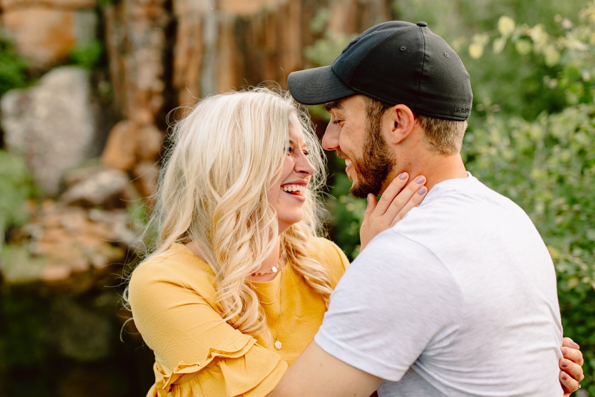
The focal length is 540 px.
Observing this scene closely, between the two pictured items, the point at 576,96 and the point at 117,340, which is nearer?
the point at 576,96

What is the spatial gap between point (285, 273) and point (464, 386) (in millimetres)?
963

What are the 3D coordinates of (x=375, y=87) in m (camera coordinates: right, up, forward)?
(0.23, 0.33, 1.64)

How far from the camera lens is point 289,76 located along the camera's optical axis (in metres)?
2.03

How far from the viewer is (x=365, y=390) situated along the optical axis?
1277 millimetres

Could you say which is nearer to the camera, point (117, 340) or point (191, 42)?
point (117, 340)

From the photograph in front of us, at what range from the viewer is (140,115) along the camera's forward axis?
1463 cm

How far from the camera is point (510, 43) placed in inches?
433

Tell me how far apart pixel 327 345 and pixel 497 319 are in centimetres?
40

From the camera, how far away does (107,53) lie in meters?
15.8

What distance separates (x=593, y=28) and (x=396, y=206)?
8.04 ft

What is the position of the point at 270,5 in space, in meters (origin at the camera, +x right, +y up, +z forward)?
(-0.67, 4.56, 12.86)

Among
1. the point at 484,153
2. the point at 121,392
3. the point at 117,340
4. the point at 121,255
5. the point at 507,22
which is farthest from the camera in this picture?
the point at 121,255

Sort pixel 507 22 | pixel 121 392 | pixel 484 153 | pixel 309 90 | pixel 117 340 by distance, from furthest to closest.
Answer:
pixel 117 340, pixel 121 392, pixel 484 153, pixel 507 22, pixel 309 90

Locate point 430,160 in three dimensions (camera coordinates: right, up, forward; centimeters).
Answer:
(40, 12, 167)

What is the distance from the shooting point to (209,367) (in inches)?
64.0

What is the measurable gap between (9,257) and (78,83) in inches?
236

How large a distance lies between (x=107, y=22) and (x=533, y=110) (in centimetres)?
1145

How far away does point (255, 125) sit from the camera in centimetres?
199

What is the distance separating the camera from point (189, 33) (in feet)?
45.1

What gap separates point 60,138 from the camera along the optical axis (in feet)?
49.7

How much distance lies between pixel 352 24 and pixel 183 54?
4.53m
